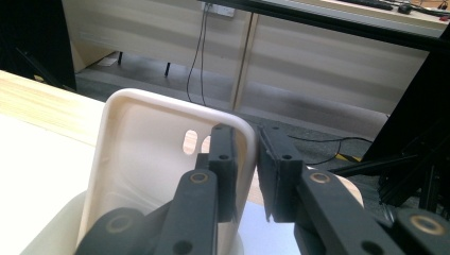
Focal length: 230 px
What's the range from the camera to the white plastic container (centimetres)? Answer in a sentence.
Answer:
The white plastic container is at a depth of 12.5cm.
